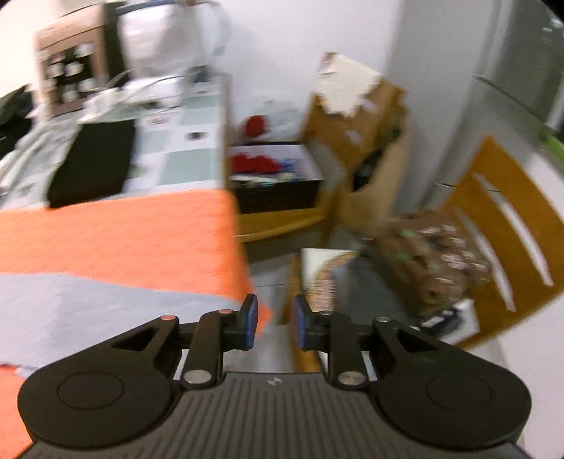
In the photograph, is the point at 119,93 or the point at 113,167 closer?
the point at 113,167

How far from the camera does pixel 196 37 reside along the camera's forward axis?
566 millimetres

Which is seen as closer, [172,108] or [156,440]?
[156,440]

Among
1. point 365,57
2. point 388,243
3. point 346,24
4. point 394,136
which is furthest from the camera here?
point 365,57

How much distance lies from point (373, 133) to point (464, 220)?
1.088 ft

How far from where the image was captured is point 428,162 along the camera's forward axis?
768 millimetres

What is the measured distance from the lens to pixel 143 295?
256 mm

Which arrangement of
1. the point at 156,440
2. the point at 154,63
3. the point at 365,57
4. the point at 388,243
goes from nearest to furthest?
the point at 156,440 → the point at 388,243 → the point at 154,63 → the point at 365,57

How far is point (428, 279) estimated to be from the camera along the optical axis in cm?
35.7

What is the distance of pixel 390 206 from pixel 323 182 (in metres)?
0.226

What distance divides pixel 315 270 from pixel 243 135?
1.724 ft

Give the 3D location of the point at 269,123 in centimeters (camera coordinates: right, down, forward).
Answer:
(-3.0, -41.8, 89.1)

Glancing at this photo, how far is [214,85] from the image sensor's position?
0.705 metres

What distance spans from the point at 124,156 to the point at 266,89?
71.4cm

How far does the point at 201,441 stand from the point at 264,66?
1.054 metres

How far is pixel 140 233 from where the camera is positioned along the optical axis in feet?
1.016

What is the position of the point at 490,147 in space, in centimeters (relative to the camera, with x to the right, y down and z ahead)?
(51.2, -21.9, 44.7)

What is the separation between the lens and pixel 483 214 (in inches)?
19.53

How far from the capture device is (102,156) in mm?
374

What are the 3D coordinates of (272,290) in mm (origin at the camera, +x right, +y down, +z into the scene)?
(-22, 220, 1095)

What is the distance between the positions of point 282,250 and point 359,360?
860 mm

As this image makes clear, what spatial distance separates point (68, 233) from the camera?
0.969 feet

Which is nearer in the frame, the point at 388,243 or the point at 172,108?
the point at 388,243
